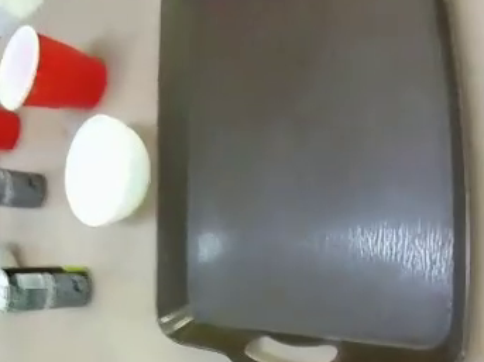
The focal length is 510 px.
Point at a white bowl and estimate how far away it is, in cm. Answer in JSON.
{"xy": [107, 162], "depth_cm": 50.7}
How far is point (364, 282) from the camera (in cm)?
35.8
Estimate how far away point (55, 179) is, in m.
0.672
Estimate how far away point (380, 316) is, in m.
0.348
